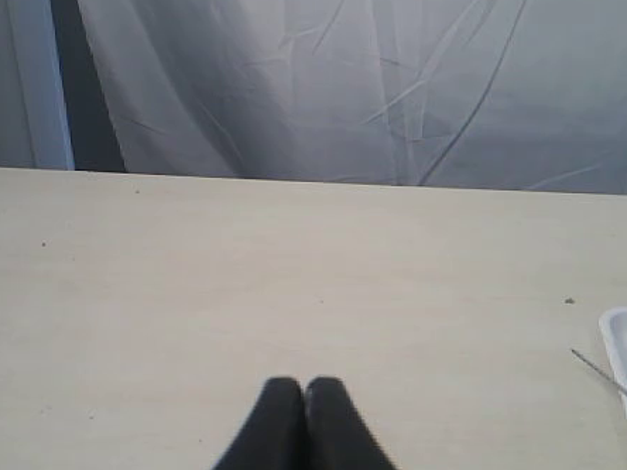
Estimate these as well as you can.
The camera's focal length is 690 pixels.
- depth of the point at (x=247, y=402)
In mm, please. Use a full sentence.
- In camera coordinates, the point at (x=247, y=402) has a depth of 407 mm.
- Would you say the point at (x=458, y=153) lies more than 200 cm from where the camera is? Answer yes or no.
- No
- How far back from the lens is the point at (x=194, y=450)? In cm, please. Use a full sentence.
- Measured from the camera, the point at (x=194, y=450) is 37.2 cm away.
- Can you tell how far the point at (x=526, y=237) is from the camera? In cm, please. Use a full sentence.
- The distance from the camera to the point at (x=526, y=237) is 61.3 cm.
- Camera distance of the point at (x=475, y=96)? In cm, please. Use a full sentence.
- The estimated depth of the point at (x=475, y=96) from the camera is 80.5 cm.
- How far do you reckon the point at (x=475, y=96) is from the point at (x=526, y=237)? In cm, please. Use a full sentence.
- As the crow flies, the point at (x=475, y=96) to the point at (x=526, y=237) is 25.1 cm.
